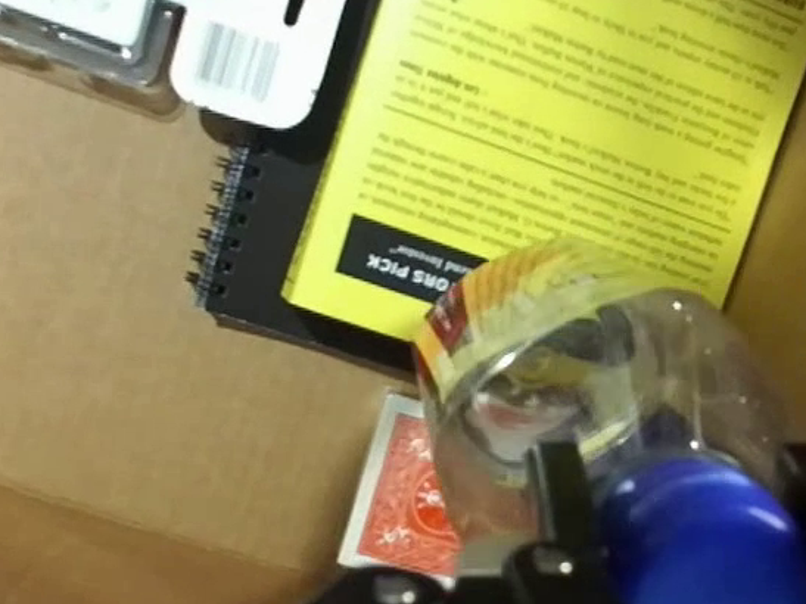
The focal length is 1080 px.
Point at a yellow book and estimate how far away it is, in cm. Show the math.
Location: (597, 27)
Edge pixels: (375, 26), (771, 159)
Span in the image = √((771 − 375)² + (159 − 26)²) = 418 px
Real span ≈ 13.7 cm
Depth = focal length × real span / span in the image = 1080 × 13.7 / 418 = 35.4 cm
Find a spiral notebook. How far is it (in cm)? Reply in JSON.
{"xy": [263, 189], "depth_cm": 36.7}
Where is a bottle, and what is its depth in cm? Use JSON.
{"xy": [578, 354], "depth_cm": 19.6}
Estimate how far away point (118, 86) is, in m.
0.364
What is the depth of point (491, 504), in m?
0.194
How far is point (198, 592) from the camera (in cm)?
34.8
